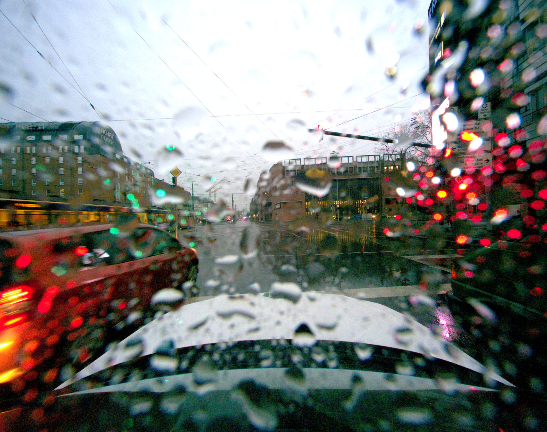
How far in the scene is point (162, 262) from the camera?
3455 mm

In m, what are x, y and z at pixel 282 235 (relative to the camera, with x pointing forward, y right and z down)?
(68.43, 1.81, 6.88)

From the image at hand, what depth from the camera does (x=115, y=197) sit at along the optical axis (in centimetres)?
5838

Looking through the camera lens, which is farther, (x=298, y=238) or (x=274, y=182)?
(x=274, y=182)

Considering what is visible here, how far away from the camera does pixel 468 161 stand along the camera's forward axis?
11.9 m

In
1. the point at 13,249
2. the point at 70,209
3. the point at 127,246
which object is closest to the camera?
the point at 13,249

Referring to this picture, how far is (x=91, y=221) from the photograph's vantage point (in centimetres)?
256

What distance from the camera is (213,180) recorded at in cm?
1125

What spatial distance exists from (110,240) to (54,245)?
797 mm

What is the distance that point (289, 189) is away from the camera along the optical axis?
6680 cm

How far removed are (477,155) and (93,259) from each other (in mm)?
17062

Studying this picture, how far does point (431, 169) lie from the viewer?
12.8m

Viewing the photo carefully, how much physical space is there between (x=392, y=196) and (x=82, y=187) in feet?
285

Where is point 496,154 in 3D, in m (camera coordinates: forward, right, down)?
(11.37, 12.16, -3.29)

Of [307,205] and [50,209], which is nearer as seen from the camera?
[50,209]

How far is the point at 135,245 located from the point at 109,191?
69571 mm

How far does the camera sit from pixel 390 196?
64296 millimetres

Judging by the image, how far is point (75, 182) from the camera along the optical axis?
2076 inches

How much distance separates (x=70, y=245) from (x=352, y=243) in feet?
140

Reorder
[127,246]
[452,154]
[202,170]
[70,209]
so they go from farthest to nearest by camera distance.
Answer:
[70,209]
[452,154]
[202,170]
[127,246]

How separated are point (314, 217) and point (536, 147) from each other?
2169 inches

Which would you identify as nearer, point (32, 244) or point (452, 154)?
point (32, 244)

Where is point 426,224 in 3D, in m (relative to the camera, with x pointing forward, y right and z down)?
(13.08, 9.52, 0.60)
